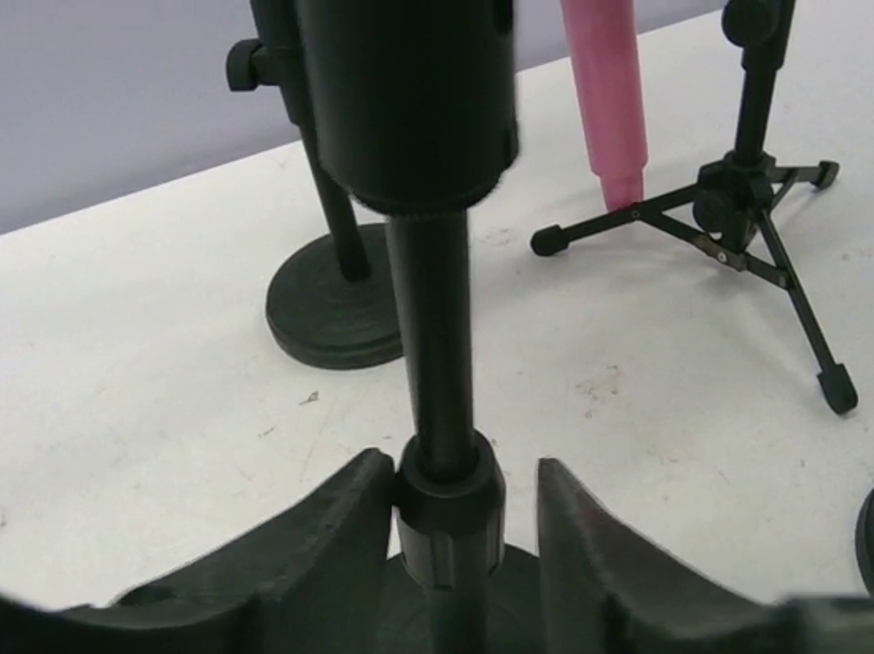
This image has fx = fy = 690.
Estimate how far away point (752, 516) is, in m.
0.293
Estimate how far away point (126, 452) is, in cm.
35.7
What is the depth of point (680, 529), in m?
0.293
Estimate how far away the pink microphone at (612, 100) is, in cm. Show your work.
Real span ≈ 3.1 cm
Edge pixels: (580, 106), (641, 96)
Apparent span = √((641 - 580)² + (106 - 96)²) = 62 px
Depth = focal length · real span / apparent span = 690 · 3.1 / 62 = 34.5 cm
